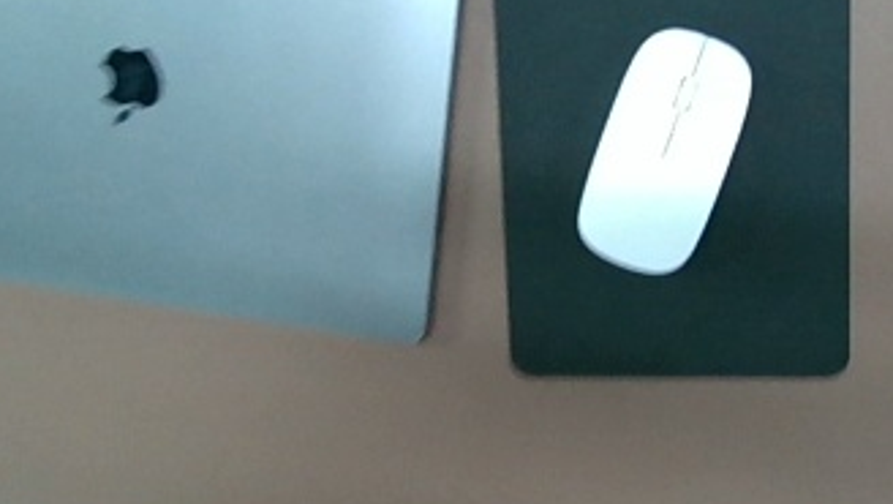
> camera to the mouse distance pls
[1] 28.1 centimeters
[2] 48.9 centimeters
2
> Does a 11 centimeters opening suffice to grasp the mouse across its width?
[1] Yes
[2] No
1
> length the mouse please
[1] 7.2 centimeters
[2] 11.6 centimeters
2
